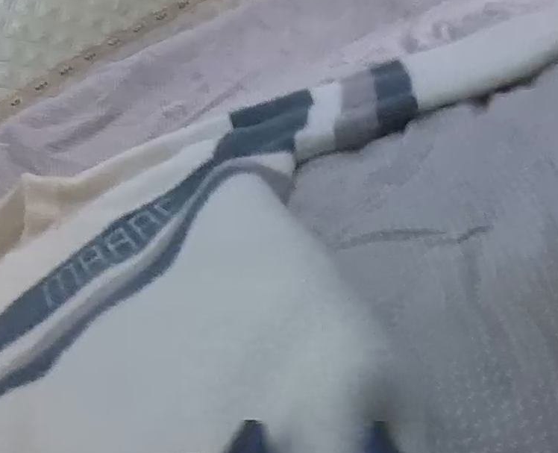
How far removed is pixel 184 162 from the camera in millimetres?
546

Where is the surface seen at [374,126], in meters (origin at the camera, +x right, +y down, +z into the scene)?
(0.079, -0.086, 0.464)

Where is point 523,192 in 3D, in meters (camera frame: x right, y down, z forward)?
(0.144, -0.024, 0.310)

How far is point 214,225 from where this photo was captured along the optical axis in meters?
0.325

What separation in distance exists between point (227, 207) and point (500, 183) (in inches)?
6.61

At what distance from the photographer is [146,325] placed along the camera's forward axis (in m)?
0.292

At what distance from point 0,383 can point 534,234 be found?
34.5 cm

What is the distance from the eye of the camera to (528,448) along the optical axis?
16.6cm

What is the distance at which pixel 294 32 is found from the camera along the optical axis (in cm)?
89.7

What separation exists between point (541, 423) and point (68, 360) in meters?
0.263

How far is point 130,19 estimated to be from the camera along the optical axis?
3.649ft

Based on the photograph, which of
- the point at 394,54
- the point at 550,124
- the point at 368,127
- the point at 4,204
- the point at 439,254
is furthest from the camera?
the point at 394,54

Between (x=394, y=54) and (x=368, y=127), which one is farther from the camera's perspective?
(x=394, y=54)

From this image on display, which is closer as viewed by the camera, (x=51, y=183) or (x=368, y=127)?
(x=368, y=127)

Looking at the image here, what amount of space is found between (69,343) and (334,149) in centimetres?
26.3

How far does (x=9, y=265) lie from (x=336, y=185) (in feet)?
1.211

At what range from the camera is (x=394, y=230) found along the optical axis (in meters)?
0.330

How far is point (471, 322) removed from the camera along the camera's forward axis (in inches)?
9.21

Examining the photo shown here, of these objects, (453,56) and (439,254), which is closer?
(439,254)

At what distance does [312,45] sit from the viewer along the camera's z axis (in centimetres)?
86.1

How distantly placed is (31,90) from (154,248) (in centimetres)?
82.3

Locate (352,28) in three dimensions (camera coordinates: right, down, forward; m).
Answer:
(0.116, -0.328, 0.874)

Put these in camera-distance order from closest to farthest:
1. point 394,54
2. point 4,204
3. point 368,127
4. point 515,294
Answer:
point 515,294
point 368,127
point 4,204
point 394,54
